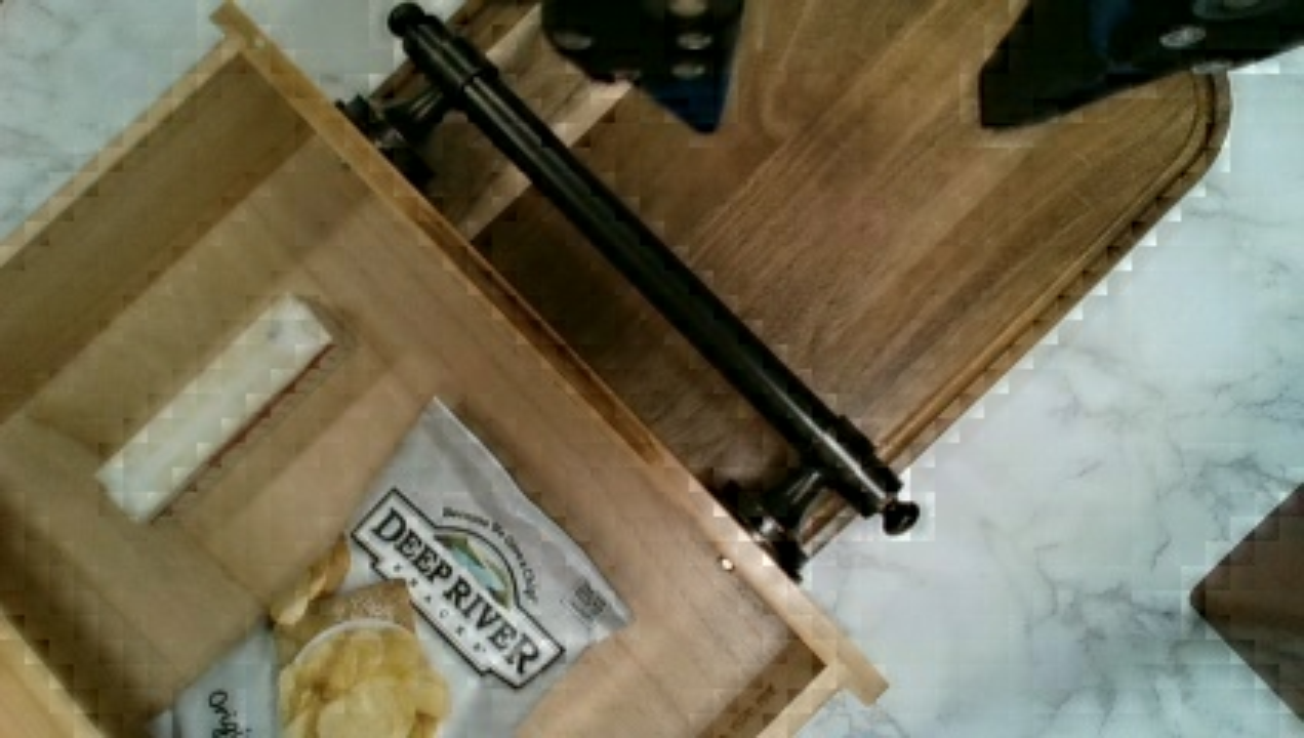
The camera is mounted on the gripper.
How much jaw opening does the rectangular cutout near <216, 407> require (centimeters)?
Approximately 3.0 cm
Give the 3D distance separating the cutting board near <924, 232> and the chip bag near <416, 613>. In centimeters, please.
Approximately 28.5 cm
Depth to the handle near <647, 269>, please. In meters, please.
Approximately 0.385 m
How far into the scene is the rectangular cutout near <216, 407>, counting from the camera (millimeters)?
Approximately 407 mm
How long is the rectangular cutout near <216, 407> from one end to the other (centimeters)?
Approximately 11.5 cm
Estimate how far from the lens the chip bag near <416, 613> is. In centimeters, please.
Approximately 39.3 cm
